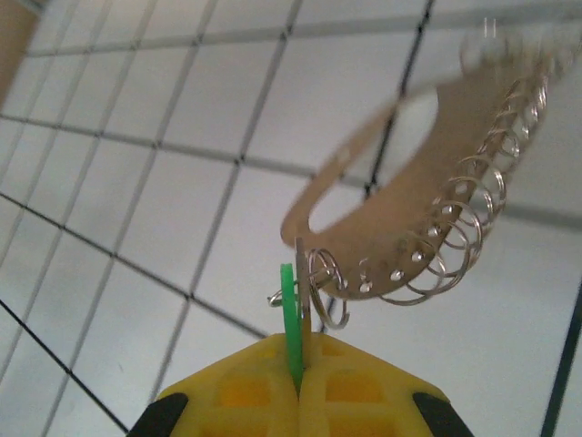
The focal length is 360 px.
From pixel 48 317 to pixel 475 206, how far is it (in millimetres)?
360

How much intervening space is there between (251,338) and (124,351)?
11.6 centimetres

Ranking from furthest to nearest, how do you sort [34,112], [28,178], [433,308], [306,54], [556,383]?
[34,112] → [28,178] → [306,54] → [433,308] → [556,383]

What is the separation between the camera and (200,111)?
29.0 centimetres

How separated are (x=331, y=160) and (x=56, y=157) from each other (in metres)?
0.35

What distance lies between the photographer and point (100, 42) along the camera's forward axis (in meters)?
0.42

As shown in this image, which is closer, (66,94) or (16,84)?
(66,94)

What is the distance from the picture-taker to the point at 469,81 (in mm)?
181

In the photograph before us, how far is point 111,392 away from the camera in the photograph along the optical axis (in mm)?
259

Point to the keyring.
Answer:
(427, 228)

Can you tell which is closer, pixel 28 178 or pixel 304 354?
pixel 304 354

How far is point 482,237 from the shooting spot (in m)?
0.16

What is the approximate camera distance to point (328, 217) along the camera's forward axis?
0.673 ft

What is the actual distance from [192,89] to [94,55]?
20.6 centimetres

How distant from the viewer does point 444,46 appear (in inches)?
7.69

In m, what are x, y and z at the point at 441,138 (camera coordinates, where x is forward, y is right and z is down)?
(0.177, 0.075, -0.041)

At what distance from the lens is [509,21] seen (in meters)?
0.18

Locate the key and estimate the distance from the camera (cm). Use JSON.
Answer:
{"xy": [288, 310], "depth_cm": 6.8}

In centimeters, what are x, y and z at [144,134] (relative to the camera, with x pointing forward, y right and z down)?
(32.3, -13.3, -7.9)
